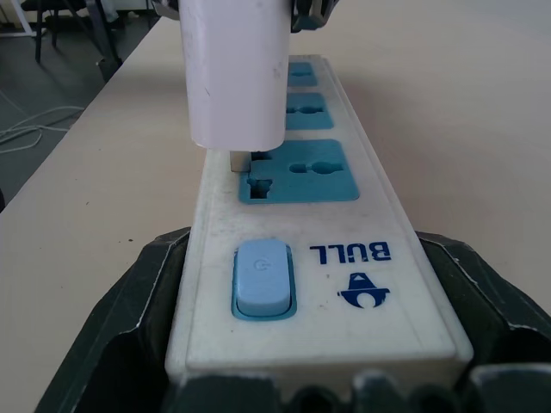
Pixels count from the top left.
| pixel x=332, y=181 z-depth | 3.7 inches. |
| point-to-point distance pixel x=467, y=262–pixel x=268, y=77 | 2.3 inches. |
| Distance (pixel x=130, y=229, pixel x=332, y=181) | 3.7 inches. |
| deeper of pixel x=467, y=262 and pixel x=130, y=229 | Pixel x=130, y=229. |
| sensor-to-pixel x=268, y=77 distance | 2.8 inches. |
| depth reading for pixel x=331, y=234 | 3.2 inches. |
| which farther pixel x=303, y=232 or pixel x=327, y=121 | Pixel x=327, y=121. |
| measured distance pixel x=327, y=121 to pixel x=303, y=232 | 2.3 inches. |
